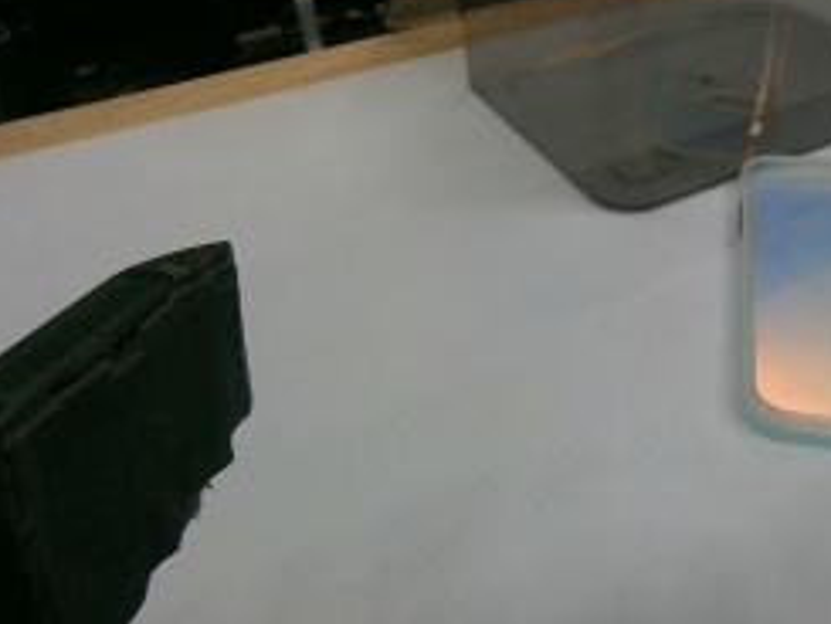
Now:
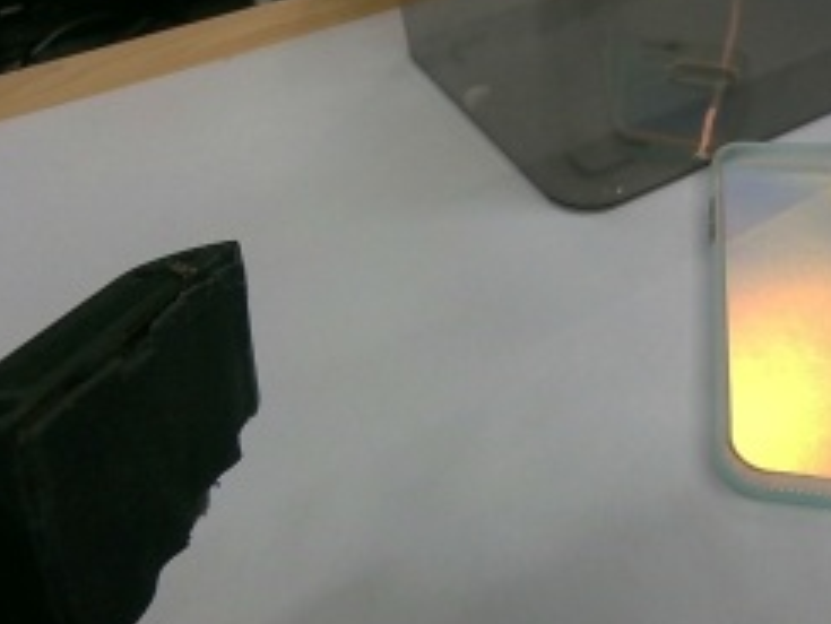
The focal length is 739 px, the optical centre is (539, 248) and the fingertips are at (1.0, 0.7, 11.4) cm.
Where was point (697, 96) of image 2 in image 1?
[727, 121]
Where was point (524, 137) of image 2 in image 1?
[572, 150]
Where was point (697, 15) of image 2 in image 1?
[730, 55]
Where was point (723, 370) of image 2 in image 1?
[749, 336]
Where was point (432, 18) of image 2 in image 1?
[493, 51]
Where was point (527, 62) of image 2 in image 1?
[579, 80]
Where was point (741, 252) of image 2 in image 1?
[766, 246]
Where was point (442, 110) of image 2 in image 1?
[498, 129]
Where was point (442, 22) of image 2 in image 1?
[503, 53]
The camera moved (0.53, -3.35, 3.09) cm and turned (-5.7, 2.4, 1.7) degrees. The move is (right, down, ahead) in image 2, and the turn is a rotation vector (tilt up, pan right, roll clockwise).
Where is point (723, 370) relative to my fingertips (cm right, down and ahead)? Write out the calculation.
Match in image 1: (749, 336)
Lens distortion: small
Without the rotation = (749, 336) rotated by (5.7, -2.4, -1.7) degrees = (716, 256)
Disparity in y = 256 − 370 = -114 px
Pixels from centre = 256 − 248 = 8 px
Depth = (focal length × move down − pixels from centre × move ahead) / disparity = (739 × (-3.35) − 8 × 3.09) / (-114) = (-2475.65 − 24.72) / (-114) = -2500.37 / (-114) = 21.9 cm
Right of the camera = (x − centre x) × depth / focal length = (723 − 539) × 21.9 / 739 = 5.5 cm
Down from the camera = (y − centre y) × depth / focal length = (370 − 248) × 21.9 / 739 = 3.6 cm
Offset = (right, down, depth) − fingertips = (5.5, 3.6, 21.9) − (1.0, 0.7, 11.4) = (4.5, 2.9, 10.5) cm
Would the fingertips close on that exact spot? no
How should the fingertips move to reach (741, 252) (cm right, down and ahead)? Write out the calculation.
Match in image 1: (766, 246)
Lens distortion: small
Without the rotation = (766, 246) rotated by (5.7, -2.4, -1.7) degrees = (732, 166)
Disparity in y = 166 − 252 = -86 px
Pixels from centre = 166 − 248 = -82 px
Depth = (focal length × move down − pixels from centre × move ahead) / disparity = (739 × (-3.35) − (-82) × 3.09) / (-86) = (-2475.65 − (-253.38)) / (-86) = -2222.27 / (-86) = 25.8 cm
Right of the camera = (x − centre x) × depth / focal length = (741 − 539) × 25.8 / 739 = 7.1 cm
Down from the camera = (y − centre y) × depth / focal length = (252 − 248) × 25.8 / 739 = 0.1 cm
Offset = (right, down, depth) − fingertips = (7.1, 0.1, 25.8) − (1.0, 0.7, 11.4) = (6.1, -0.6, 14.4) cm
Would the fingertips close on that exact spot? no
